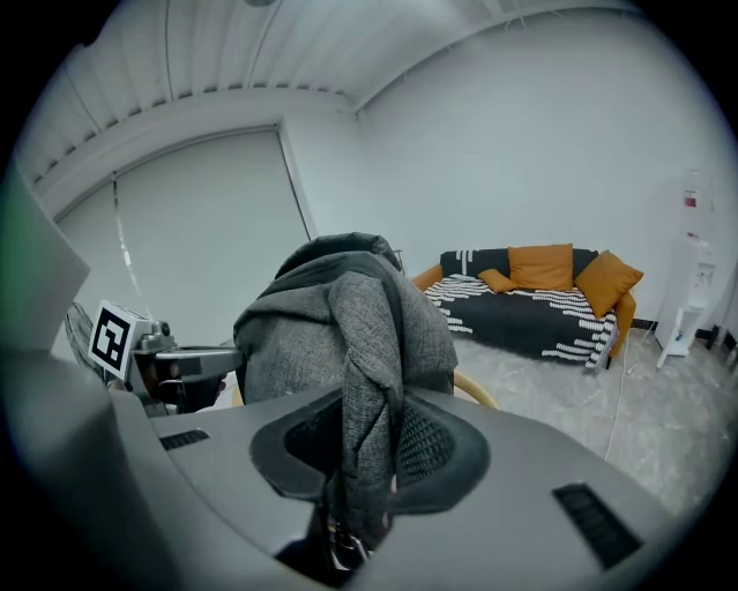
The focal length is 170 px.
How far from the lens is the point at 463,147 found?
1.511 meters

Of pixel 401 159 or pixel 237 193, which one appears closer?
pixel 237 193

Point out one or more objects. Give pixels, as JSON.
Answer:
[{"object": "grey fabric strap", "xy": [367, 382]}]

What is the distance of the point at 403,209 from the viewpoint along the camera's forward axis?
8.150 feet

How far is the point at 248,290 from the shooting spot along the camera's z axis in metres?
1.838

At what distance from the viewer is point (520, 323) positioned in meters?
1.155

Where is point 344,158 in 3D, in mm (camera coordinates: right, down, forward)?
(-351, -1964, 2131)

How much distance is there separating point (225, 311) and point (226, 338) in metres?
0.330

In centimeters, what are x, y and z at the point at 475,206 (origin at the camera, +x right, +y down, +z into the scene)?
(125.3, -106.2, 175.2)

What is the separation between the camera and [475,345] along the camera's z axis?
5.230 ft

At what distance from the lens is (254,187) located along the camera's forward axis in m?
1.713

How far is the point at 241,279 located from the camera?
1.777 meters

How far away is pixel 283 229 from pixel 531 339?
2.851 metres

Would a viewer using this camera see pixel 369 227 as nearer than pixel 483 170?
No

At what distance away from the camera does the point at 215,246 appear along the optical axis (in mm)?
1545

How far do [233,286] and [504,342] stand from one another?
2842mm

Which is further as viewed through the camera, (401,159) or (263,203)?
(401,159)

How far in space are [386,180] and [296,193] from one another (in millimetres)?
1380
